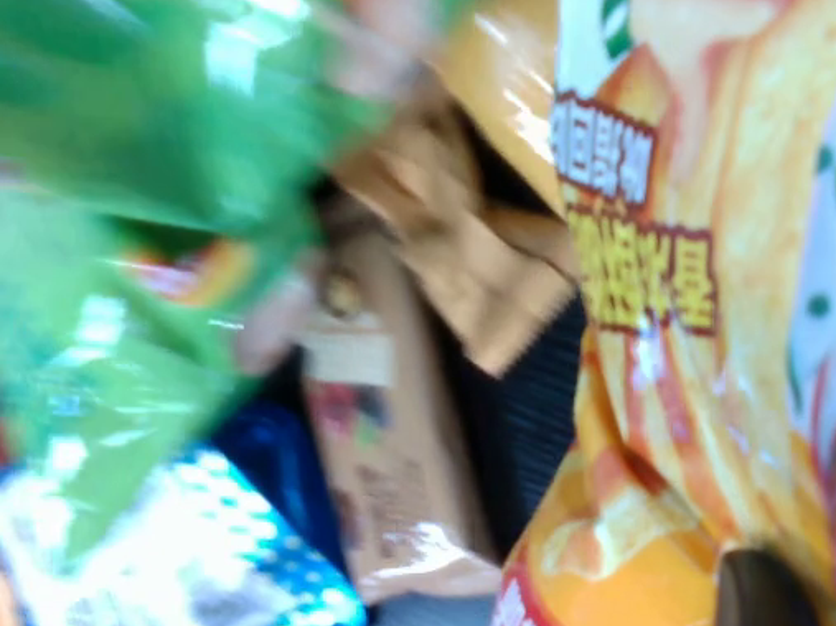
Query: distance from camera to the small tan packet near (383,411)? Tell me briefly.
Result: The depth of the small tan packet near (383,411) is 32.4 centimeters.
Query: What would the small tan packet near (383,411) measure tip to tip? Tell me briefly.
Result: Lengthwise, the small tan packet near (383,411) comes in at around 11.6 centimeters.
